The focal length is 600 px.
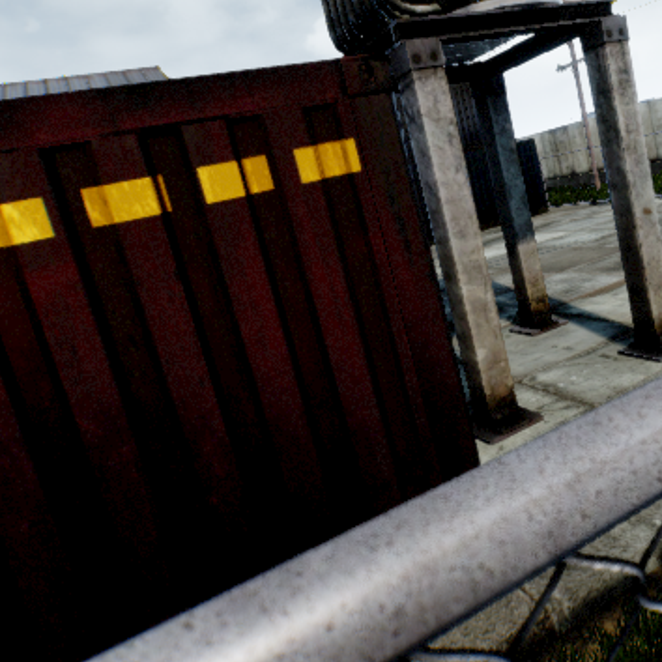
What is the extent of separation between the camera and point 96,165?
261 centimetres

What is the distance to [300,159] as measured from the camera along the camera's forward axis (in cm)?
284

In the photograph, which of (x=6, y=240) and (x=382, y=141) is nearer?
(x=6, y=240)

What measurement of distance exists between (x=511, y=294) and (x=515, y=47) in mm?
4872

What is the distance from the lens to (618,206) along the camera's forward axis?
18.8 feet

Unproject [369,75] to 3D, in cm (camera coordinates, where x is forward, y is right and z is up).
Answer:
(290, 19, 128)

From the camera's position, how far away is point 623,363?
19.6 ft

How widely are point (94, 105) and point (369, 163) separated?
1199 millimetres

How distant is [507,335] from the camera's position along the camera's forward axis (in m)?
8.12

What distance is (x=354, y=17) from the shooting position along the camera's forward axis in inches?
230

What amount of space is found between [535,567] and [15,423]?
269 centimetres

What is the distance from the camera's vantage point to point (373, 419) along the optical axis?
312cm

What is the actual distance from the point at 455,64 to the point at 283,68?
514cm

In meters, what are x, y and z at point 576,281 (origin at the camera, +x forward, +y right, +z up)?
(10.10, 4.39, 0.88)

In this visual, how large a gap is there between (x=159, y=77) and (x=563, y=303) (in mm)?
50439

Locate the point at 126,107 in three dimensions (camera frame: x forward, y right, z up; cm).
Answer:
(260, -84, 94)

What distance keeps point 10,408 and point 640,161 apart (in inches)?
220

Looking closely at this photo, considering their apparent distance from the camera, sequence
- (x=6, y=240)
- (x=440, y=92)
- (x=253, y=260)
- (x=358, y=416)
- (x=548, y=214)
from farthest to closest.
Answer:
(x=548, y=214) → (x=440, y=92) → (x=358, y=416) → (x=253, y=260) → (x=6, y=240)

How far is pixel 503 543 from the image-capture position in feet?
1.01

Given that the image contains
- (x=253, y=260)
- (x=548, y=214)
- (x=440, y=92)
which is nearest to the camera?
(x=253, y=260)

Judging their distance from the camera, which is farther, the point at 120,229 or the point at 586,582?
the point at 586,582

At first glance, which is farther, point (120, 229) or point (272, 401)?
point (272, 401)

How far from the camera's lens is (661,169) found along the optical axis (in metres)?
26.7
